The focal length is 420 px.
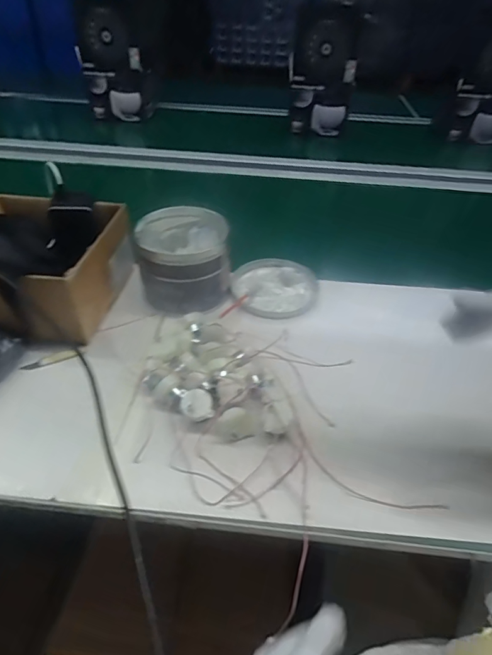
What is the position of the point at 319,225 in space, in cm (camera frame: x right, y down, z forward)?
(19.1, -26.7, 108.8)

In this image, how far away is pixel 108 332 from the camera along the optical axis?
1.803ft

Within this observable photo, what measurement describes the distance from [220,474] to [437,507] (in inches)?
8.06

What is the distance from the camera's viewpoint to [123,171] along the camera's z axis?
1005mm

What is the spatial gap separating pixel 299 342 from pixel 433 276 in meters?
0.78

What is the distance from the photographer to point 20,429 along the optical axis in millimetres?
462

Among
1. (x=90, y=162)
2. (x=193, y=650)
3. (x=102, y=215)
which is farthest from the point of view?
(x=90, y=162)

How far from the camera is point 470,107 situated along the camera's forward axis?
3.884 feet

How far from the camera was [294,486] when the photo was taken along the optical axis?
1.307 feet

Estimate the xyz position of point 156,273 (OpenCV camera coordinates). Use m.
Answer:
(-0.115, -0.070, 0.536)

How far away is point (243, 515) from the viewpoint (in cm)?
37.7

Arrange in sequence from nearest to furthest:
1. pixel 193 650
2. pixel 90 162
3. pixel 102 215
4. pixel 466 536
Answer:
pixel 466 536 < pixel 193 650 < pixel 102 215 < pixel 90 162

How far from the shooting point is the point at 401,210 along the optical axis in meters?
1.02

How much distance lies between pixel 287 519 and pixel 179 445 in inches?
5.01

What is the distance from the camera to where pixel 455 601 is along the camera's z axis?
1.421ft

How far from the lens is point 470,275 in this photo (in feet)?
3.69

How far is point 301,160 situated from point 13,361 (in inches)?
31.94

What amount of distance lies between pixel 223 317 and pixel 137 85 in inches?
36.51

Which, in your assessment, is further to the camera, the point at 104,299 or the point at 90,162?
the point at 90,162

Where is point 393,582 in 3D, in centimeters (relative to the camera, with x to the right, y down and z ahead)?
(16.0, 27.7, 45.2)

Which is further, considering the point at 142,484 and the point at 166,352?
the point at 166,352

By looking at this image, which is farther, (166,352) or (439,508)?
(166,352)

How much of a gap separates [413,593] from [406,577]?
0.048 ft
